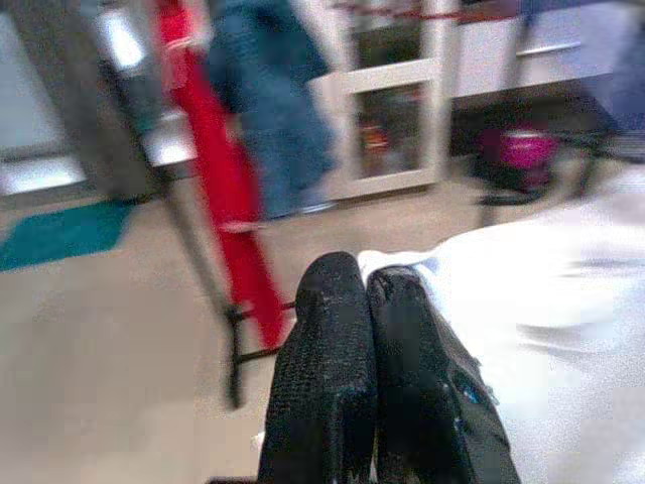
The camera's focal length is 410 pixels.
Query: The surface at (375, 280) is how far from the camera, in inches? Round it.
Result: 3 in
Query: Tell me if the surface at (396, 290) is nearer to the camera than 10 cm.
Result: Yep
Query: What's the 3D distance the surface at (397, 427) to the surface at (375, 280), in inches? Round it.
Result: 1 in
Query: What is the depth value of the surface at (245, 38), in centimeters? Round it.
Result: 51 cm
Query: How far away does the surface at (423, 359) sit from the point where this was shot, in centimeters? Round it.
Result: 6 cm
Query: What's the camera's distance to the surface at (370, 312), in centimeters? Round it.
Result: 7 cm
